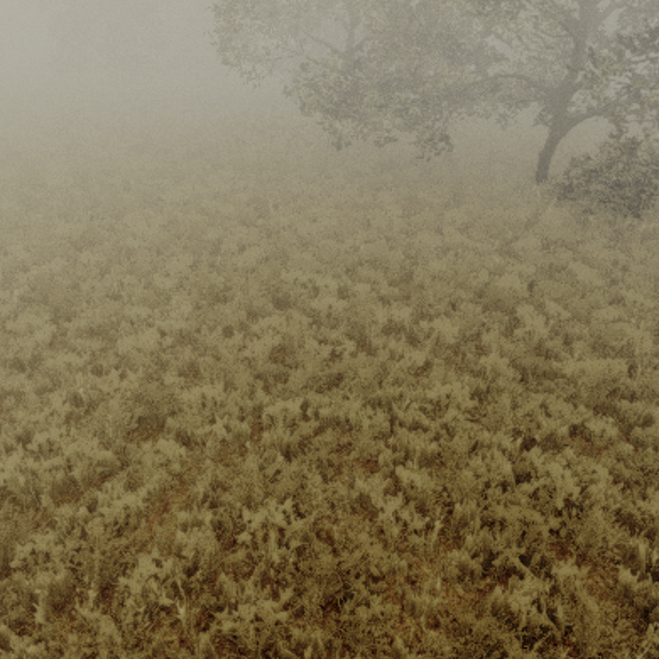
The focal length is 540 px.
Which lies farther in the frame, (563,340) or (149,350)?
(563,340)

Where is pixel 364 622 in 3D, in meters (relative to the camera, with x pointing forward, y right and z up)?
(4.93, 0.27, -2.39)

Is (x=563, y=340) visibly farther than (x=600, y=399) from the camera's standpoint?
Yes

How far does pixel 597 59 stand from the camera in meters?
12.9

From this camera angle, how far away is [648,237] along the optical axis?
1458 cm

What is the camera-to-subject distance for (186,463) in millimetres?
6262

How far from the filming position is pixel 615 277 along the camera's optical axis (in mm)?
12342

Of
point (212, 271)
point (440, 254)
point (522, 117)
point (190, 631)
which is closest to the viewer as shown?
point (190, 631)

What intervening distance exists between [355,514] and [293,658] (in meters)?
1.64

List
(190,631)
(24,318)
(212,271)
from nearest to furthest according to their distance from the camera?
(190,631), (24,318), (212,271)

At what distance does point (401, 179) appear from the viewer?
1817 cm

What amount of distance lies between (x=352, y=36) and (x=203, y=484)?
20.1 m

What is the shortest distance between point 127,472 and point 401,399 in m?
3.84

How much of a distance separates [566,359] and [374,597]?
18.2ft

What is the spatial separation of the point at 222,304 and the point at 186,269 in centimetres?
198

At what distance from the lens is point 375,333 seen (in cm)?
923

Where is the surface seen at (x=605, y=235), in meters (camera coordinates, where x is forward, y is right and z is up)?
(14.54, 7.21, 2.56)

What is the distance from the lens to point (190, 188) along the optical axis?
15831mm

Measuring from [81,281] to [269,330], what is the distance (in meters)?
4.51

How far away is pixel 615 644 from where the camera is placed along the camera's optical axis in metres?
4.94

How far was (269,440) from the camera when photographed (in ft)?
22.4

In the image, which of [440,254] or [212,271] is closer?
[212,271]

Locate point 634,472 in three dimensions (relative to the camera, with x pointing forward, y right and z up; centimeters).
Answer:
(708, 362, -164)
